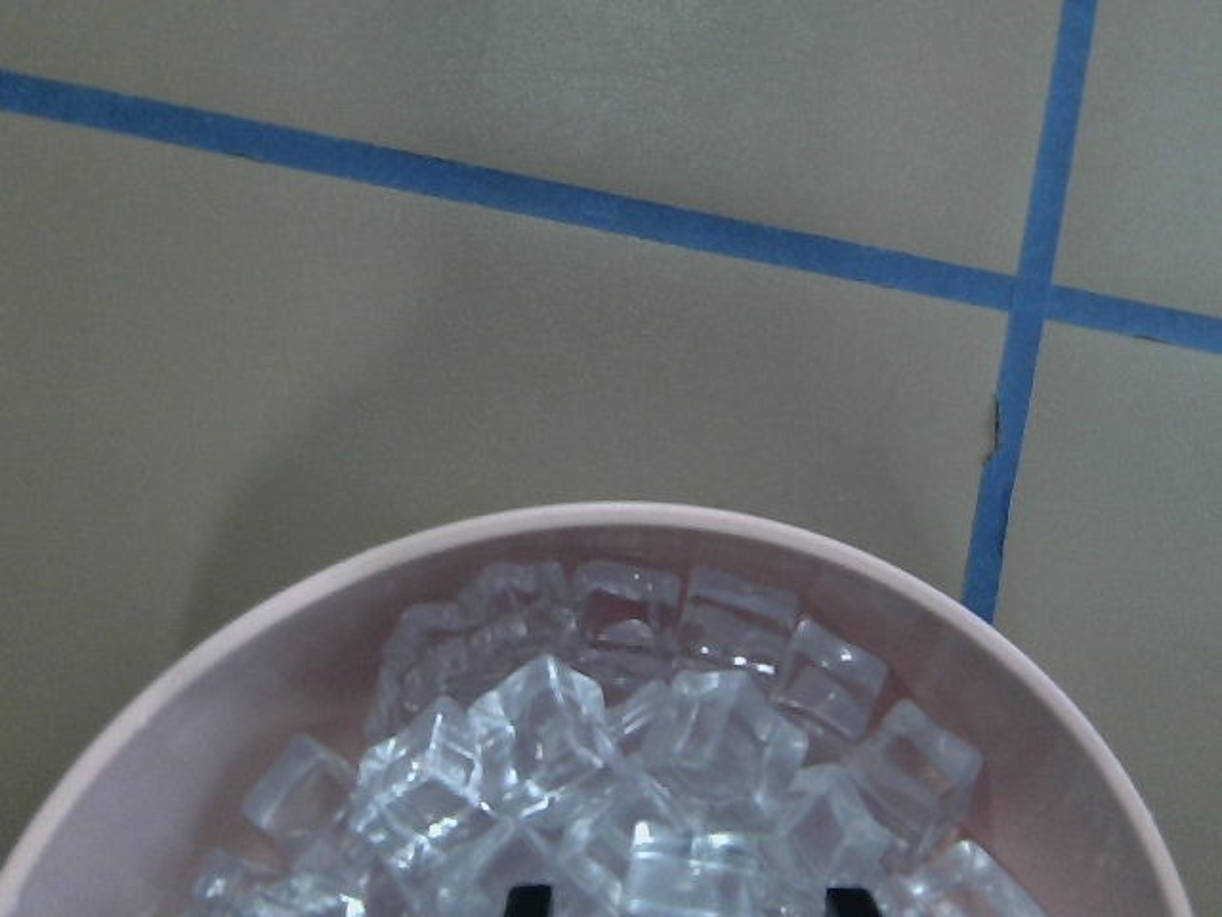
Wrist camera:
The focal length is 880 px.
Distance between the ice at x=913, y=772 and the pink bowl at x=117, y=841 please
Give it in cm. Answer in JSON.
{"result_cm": 15.0}
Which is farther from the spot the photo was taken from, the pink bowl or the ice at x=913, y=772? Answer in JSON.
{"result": "ice"}
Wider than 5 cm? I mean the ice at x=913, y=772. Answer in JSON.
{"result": false}
